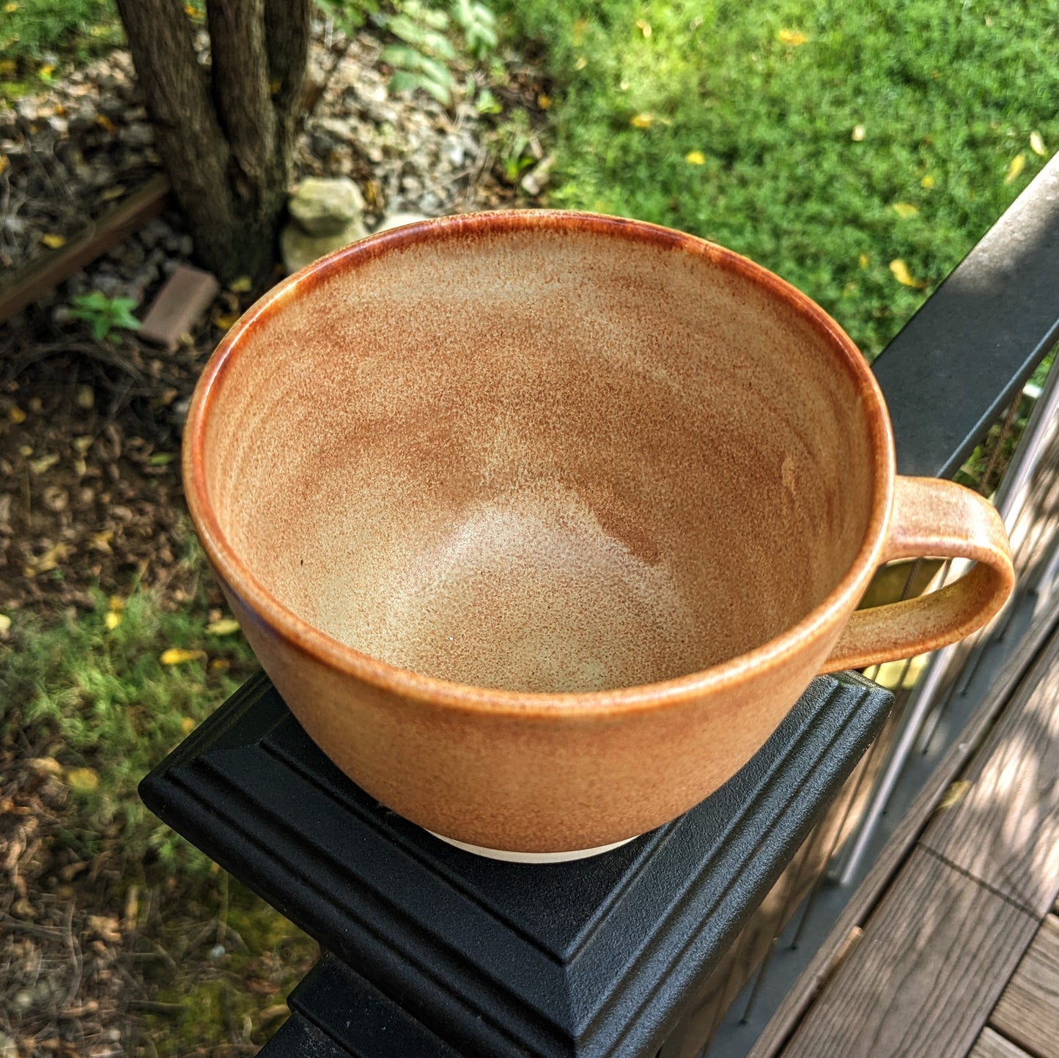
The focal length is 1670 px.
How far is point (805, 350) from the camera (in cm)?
31.0
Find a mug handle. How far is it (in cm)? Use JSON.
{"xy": [947, 605], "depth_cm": 30.3}
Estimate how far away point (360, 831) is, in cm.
31.9
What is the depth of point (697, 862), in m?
0.320
